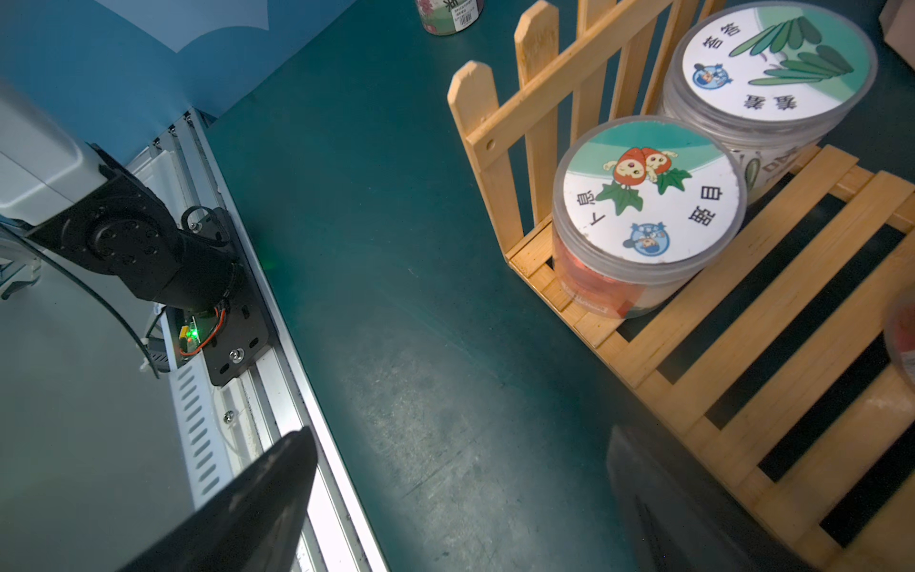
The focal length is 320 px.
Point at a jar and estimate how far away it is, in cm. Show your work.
Pixel: (649, 191)
Edge pixels: (579, 139), (692, 276)
Apparent span = √((692 - 579)² + (276 - 139)²) = 178 px
Real span ≈ 8.5 cm
Distance = focal length · real span / apparent span = 320 · 8.5 / 178 = 15.3 cm
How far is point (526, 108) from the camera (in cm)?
15.6
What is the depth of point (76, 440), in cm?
33.0
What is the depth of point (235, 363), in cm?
30.2
